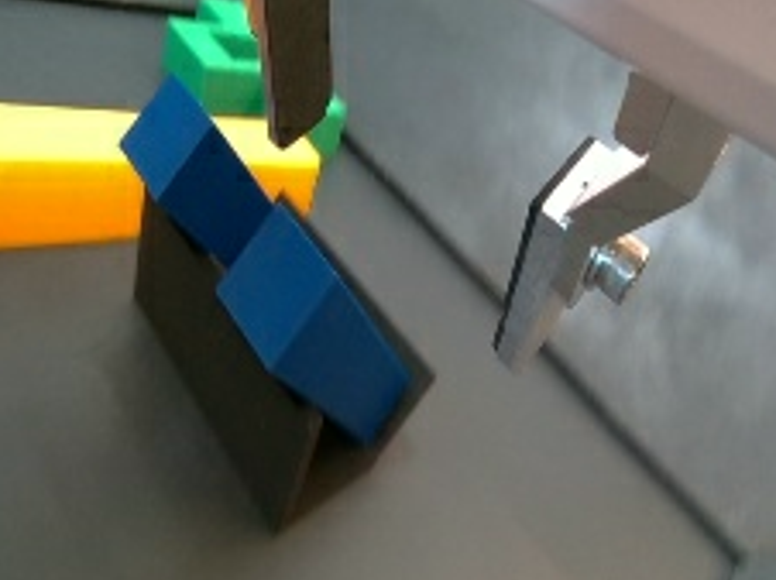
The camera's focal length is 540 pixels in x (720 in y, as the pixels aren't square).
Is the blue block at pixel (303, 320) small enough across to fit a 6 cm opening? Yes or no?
yes
